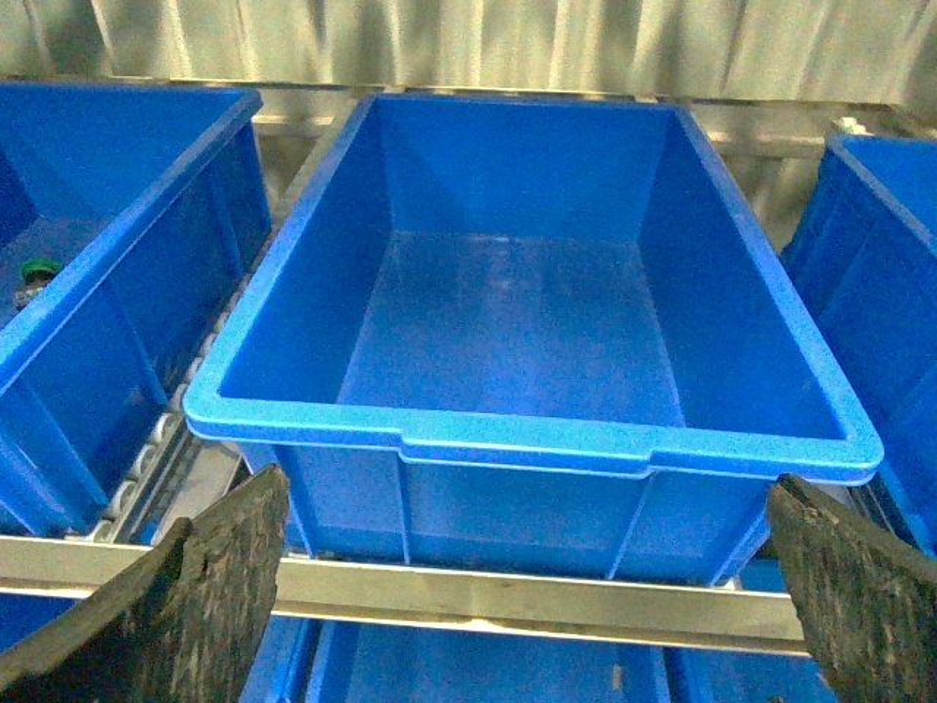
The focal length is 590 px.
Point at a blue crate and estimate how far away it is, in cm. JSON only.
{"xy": [521, 344], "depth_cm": 59.4}
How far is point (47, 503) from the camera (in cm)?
37.5
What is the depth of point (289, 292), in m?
0.406
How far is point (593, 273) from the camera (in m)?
0.694
